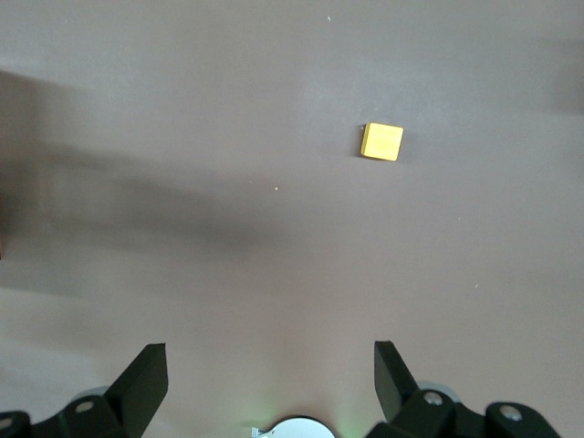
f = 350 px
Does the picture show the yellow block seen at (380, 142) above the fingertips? Yes.
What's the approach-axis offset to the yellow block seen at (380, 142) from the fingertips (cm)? Measured along the approach axis, the fingertips are short of the yellow block seen at (380, 142) by 38.9 cm.
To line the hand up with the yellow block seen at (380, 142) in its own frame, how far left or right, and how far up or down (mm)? The in-plane displacement from the gripper axis to the yellow block seen at (380, 142) amounts to 146 mm right and 133 mm up.
